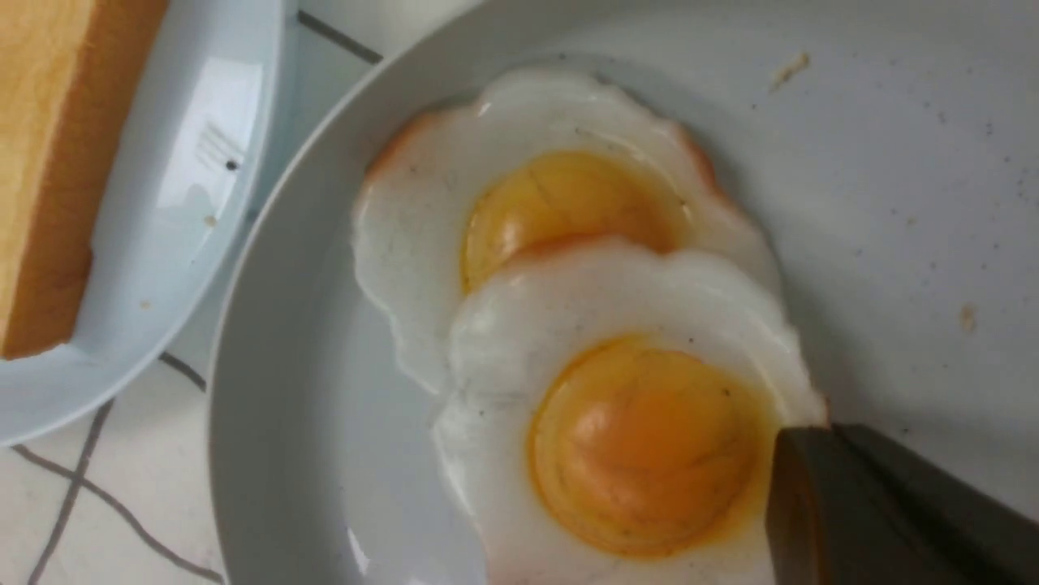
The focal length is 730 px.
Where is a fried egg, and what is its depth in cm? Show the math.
Pixel: (633, 384)
Edges: (440, 411), (826, 411)
Size in the image = 826 - 440 = 386 px
Physical size ≈ 6.9 cm
Distance from the camera = focal length × physical size / size in the image = 730 × 6.9 / 386 = 13.0 cm
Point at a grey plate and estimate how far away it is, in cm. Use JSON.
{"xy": [878, 159], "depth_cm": 13.0}
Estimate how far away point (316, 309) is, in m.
0.151
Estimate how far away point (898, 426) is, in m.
0.137
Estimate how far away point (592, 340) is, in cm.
12.9
